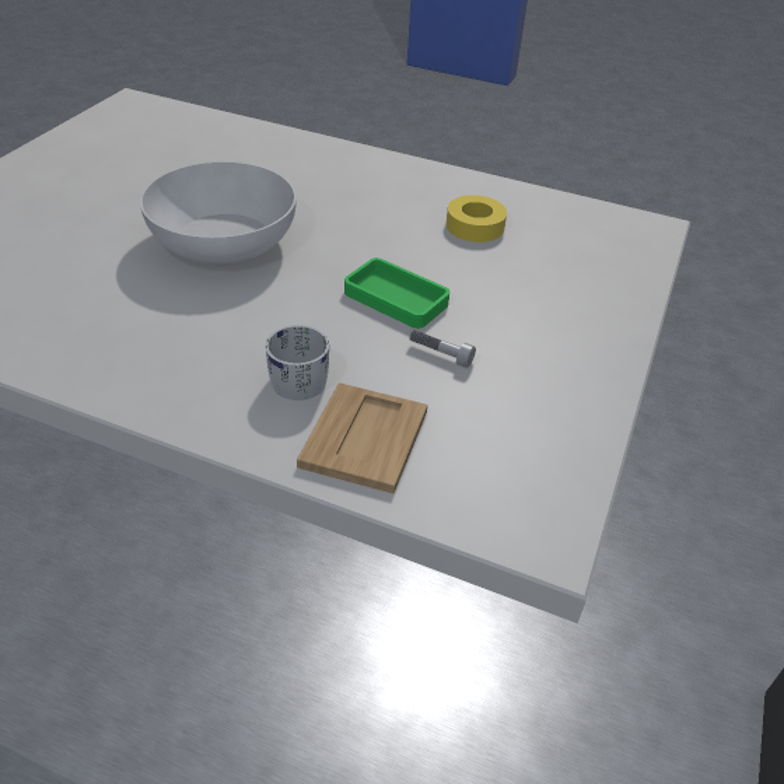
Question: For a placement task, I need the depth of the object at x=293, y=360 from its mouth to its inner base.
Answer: ~3 cm

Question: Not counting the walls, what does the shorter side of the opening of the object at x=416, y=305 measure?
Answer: ~4 cm

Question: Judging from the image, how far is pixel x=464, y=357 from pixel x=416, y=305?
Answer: ~9 cm

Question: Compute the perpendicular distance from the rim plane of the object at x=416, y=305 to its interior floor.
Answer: ~1 cm

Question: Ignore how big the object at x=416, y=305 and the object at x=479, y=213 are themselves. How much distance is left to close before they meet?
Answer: ~10 cm

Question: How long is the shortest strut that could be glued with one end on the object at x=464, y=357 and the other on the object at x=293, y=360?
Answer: ~8 cm

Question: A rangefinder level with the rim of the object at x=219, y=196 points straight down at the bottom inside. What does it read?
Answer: ~4 cm

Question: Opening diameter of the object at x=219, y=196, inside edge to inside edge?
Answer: ~14 cm

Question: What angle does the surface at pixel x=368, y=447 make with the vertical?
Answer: ~90°

